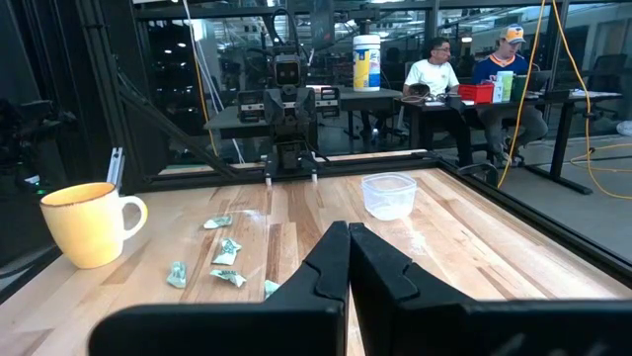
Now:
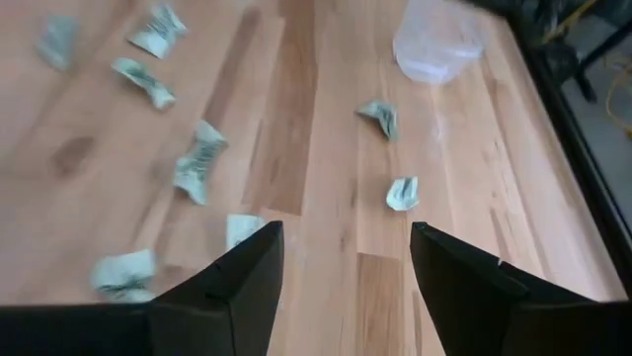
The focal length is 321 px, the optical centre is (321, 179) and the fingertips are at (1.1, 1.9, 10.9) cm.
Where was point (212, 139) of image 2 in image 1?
[274, 288]
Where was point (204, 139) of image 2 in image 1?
[270, 290]
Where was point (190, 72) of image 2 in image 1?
[250, 265]
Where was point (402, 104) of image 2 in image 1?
[386, 235]
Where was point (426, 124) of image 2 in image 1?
[406, 239]
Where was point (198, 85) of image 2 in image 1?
[257, 269]
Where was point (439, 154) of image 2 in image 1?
[424, 251]
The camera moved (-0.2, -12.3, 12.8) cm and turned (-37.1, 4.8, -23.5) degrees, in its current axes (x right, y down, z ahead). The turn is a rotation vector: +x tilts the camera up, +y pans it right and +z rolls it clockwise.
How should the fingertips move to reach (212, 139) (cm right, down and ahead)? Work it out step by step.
Same point in image 1: (274, 288)
Lens distortion: small
Without the rotation = (274, 288) rotated by (37.1, -4.8, 23.5) degrees = (248, 43)
Parallax in y = 43 - 139 = -96 px
Pixels from centre = 43 - 179 = -136 px
Depth = (focal length * move down - pixels from centre * move ahead) / parallax = (321 * (-12.3) - (-136) * 12.8) / (-96) = (-3948.3 - (-1740.8)) / (-96) = -2207.5 / (-96) = 23.0 cm
Right of the camera = (x - centre x) * depth / focal length = (212 - 321) * 23.0 / 321 = -7.8 cm
Down from the camera = (y - centre y) * depth / focal length = (139 - 179) * 23.0 / 321 = -2.9 cm
Offset = (right, down, depth) - fingertips = (-7.8, -2.9, 23.0) - (1.1, 1.9, 10.9) = (-8.9, -4.8, 12.1) cm
Between the fingers? no
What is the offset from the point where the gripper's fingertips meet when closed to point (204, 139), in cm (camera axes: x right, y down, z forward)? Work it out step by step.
Same point in image 1: (270, 290)
Lens distortion: small
Without the rotation = (270, 290) rotated by (37.1, -4.8, 23.5) degrees = (244, 43)
Parallax in y = 43 - 139 = -96 px
Pixels from centre = 43 - 179 = -136 px
Depth = (focal length * move down - pixels from centre * move ahead) / parallax = (321 * (-12.3) - (-136) * 12.8) / (-96) = (-3948.3 - (-1740.8)) / (-96) = -2207.5 / (-96) = 23.0 cm
Right of the camera = (x - centre x) * depth / focal length = (204 - 321) * 23.0 / 321 = -8.4 cm
Down from the camera = (y - centre y) * depth / focal length = (139 - 179) * 23.0 / 321 = -2.9 cm
Offset = (right, down, depth) - fingertips = (-8.4, -2.9, 23.0) - (1.1, 1.9, 10.9) = (-9.5, -4.8, 12.1) cm
Between the fingers? no
